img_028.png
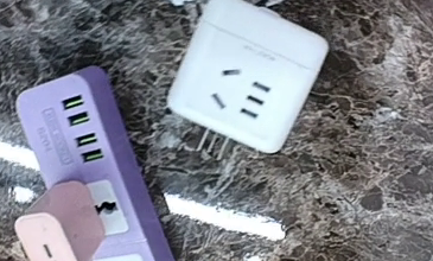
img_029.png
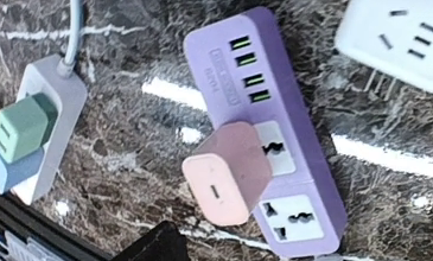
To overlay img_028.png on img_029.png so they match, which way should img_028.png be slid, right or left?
right
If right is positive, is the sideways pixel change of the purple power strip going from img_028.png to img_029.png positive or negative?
positive
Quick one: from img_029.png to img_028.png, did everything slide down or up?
down
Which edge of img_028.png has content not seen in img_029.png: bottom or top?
top
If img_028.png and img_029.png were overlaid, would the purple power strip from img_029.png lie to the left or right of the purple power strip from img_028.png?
right
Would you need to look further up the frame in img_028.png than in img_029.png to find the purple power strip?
no
